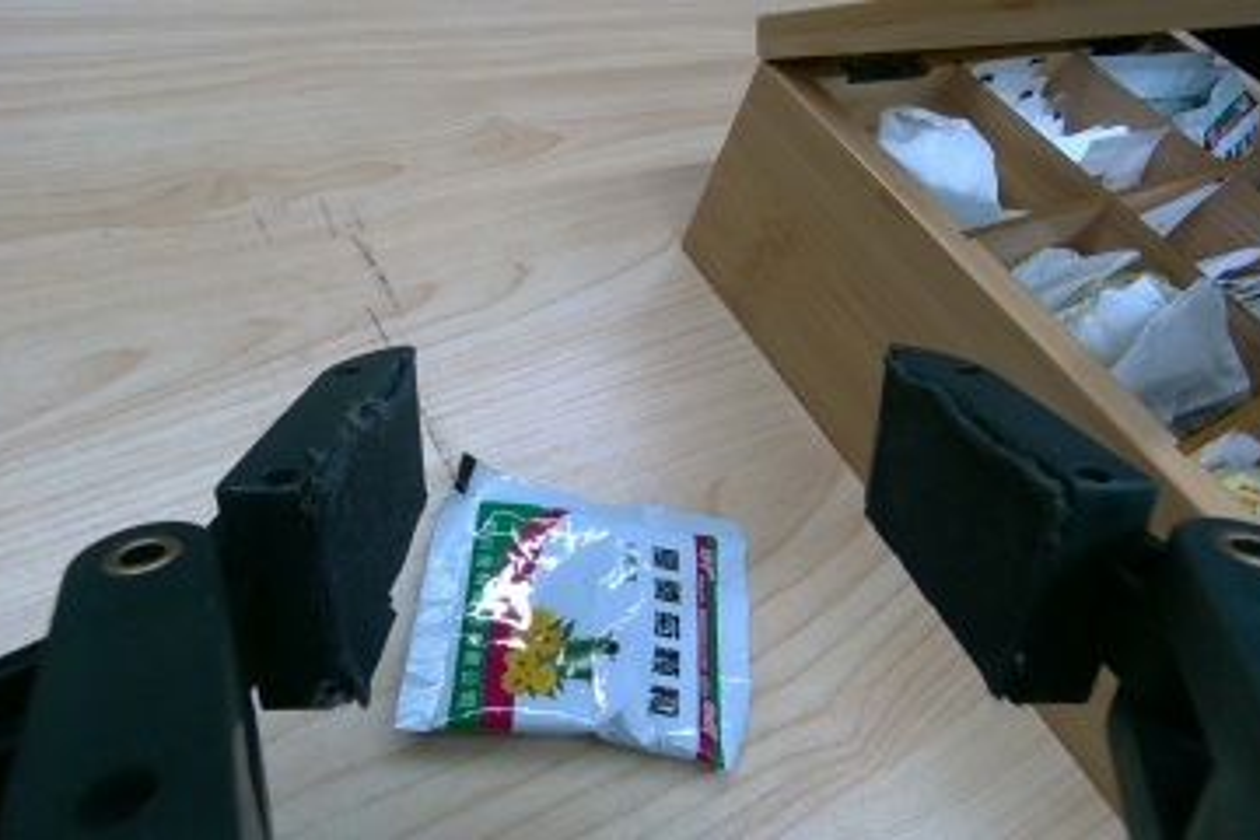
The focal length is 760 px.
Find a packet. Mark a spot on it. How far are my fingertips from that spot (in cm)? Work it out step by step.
Where the fingertips would meet: at (667, 463), depth ≈ 11.2 cm
Packet: at (582, 614), depth ≈ 17.5 cm
Ahead = object depth − fingertip depth = 17.5 − 11.2 = 6.3 cm
Right of the fingertips ≈ -1.3 cm
Down from the fingertips ≈ 3.9 cm
Distance = √(ahead² + right² + down²) = √(6.3² + (-1.3)² + 3.9²) = 7.5 cm
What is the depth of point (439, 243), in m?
0.247
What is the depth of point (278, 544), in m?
0.073
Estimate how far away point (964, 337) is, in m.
0.187
